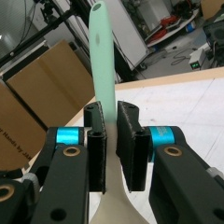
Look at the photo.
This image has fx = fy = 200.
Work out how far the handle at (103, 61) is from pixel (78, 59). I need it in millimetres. 2190 millimetres
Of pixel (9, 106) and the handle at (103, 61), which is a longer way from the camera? pixel (9, 106)
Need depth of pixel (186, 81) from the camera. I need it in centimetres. 51.1 centimetres
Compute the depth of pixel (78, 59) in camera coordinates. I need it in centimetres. 220.8 centimetres
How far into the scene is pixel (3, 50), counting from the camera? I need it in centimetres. 248.6 centimetres
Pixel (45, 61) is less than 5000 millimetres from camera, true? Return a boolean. true
